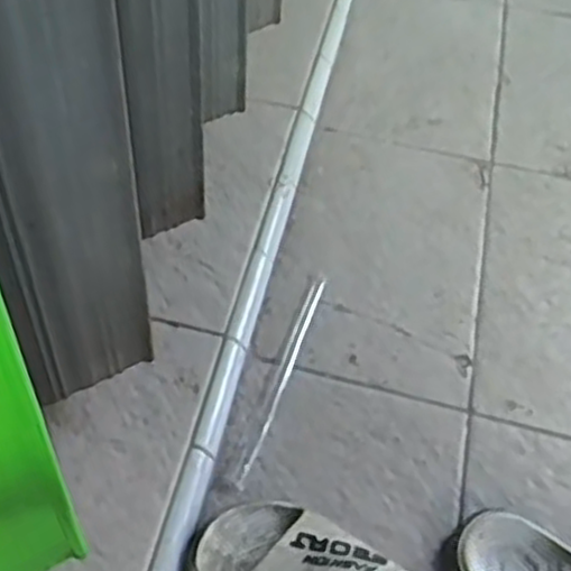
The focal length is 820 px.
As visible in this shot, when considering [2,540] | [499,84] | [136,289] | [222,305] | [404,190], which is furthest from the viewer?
[499,84]

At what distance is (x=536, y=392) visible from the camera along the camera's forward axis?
68.9 cm

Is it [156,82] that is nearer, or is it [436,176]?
[156,82]

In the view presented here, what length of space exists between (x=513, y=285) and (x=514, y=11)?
417 millimetres

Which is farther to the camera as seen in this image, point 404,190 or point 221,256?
point 404,190

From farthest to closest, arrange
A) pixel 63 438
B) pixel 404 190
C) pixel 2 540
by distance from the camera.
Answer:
1. pixel 404 190
2. pixel 63 438
3. pixel 2 540

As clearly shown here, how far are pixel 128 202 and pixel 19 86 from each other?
11.1cm

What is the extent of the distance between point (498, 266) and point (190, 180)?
29.7cm

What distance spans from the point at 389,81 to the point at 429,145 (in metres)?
0.11

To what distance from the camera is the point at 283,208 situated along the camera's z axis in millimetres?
778

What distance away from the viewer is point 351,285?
2.408ft

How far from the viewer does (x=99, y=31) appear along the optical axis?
377 millimetres

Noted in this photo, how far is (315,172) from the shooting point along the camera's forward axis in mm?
817

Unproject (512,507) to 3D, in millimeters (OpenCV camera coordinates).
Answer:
(163, 160, 629)

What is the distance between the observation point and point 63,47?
0.37 metres

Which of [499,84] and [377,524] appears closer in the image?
[377,524]

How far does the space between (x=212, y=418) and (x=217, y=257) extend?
0.15 m

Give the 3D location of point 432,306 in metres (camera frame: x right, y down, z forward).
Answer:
(0.127, 0.017, 0.733)

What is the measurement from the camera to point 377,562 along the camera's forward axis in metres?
0.55

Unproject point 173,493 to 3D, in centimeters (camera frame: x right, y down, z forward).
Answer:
(-8.1, 14.7, 59.1)

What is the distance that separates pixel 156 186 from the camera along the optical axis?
2.091ft

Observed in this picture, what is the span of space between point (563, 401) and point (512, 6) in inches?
21.15

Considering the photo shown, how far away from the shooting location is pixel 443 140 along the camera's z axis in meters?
0.86
